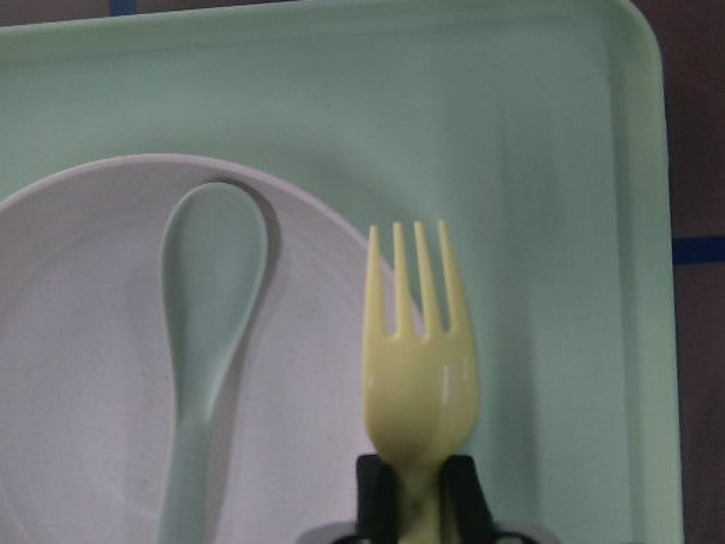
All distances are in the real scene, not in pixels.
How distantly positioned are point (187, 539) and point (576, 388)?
159 millimetres

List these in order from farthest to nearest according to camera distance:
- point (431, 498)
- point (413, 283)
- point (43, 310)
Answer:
point (43, 310)
point (413, 283)
point (431, 498)

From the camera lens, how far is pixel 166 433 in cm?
24.5

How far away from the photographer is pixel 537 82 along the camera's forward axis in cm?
24.2

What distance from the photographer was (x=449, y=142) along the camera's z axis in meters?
0.244

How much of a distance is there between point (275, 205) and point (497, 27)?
10.7cm

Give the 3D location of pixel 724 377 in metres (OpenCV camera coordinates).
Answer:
(0.139, 0.041, 0.248)

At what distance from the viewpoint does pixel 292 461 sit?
0.808 ft

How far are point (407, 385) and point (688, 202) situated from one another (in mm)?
152

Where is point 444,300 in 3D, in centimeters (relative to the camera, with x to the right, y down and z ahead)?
(2.6, 0.9, 20.4)

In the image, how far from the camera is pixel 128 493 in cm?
24.6

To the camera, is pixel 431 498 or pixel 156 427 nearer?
pixel 431 498

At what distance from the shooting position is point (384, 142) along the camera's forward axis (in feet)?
0.803

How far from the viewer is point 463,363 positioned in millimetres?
161

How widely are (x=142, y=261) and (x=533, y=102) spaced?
157 millimetres

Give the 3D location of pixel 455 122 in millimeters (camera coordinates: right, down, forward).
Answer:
(35, -57, 244)

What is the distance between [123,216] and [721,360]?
9.10 inches

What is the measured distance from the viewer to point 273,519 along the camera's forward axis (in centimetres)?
24.7

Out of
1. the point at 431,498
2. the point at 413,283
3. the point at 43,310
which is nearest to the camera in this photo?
the point at 431,498

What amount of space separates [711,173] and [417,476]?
0.173 meters

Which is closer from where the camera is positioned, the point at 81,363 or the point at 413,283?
the point at 413,283

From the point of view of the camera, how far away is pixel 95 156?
0.810 ft

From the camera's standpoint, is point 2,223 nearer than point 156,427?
Yes
